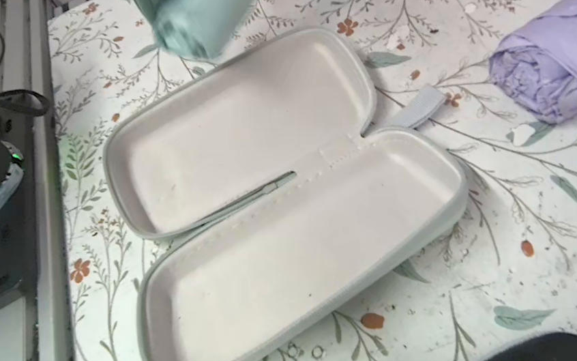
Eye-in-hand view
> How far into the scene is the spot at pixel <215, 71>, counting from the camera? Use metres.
0.335 m.
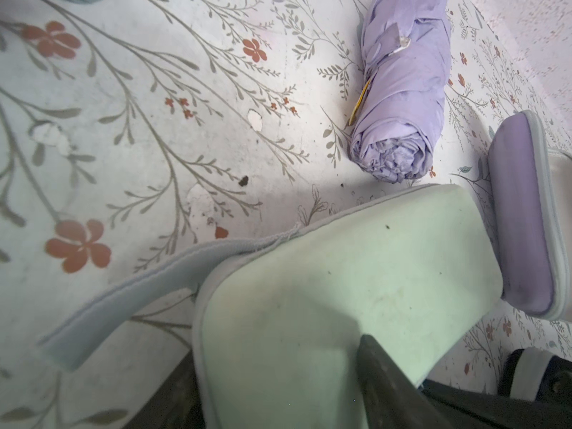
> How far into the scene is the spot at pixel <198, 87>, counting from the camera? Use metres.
0.115 m.
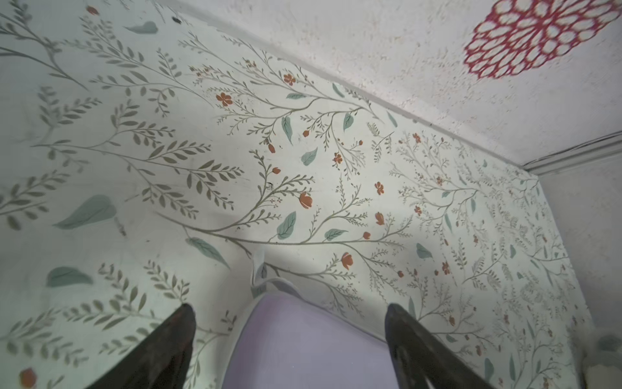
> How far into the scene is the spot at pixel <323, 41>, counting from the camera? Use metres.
0.287 m.
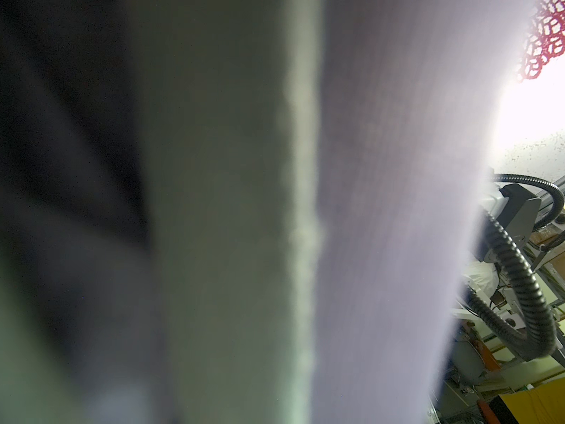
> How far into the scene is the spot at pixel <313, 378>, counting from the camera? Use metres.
0.063 m.
